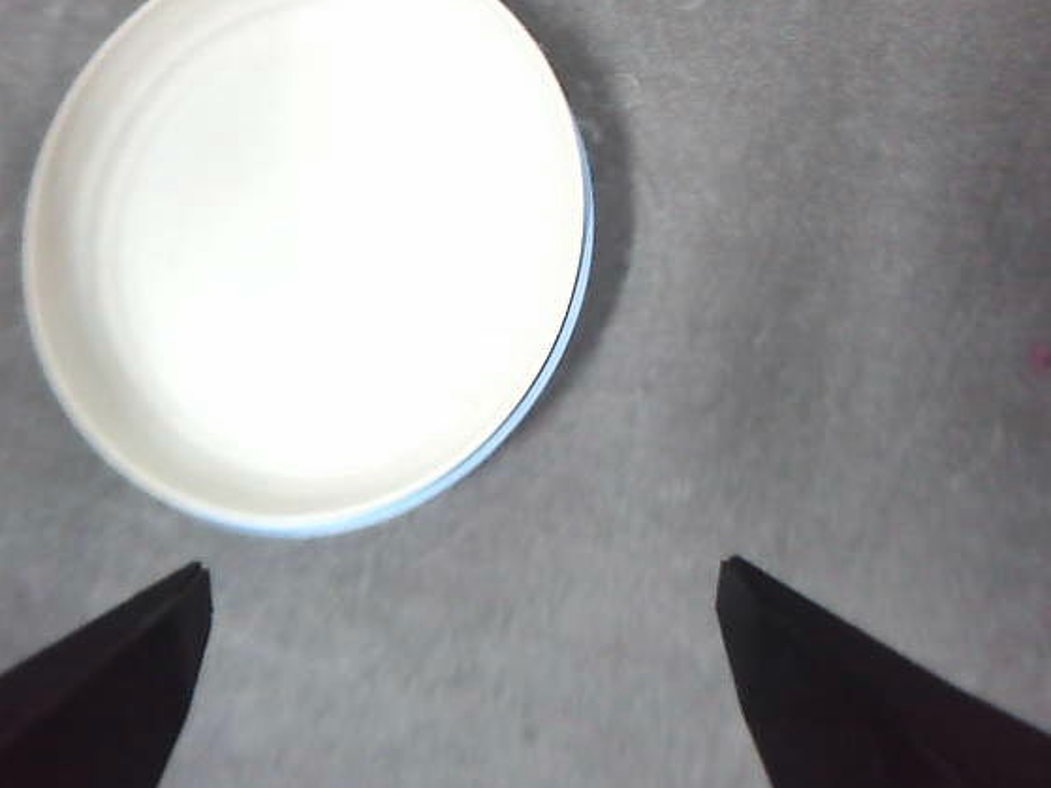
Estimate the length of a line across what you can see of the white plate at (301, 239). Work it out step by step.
Physical span ≈ 20.6 cm
Opposite edges: (52, 390), (558, 86)
Apparent span = √((558 - 52)² + (390 - 86)²) = 590 px
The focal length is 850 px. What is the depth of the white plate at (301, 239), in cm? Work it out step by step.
Depth = focal length × physical span / apparent span = 850 × 20.6 / 590 = 29.7 cm
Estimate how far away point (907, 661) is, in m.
0.09
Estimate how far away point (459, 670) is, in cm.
28.2
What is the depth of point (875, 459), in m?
0.26
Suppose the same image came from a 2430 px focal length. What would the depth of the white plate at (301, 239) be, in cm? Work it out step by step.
Depth = focal length × physical span / apparent span = 2430 × 20.6 / 590 = 84.8 cm
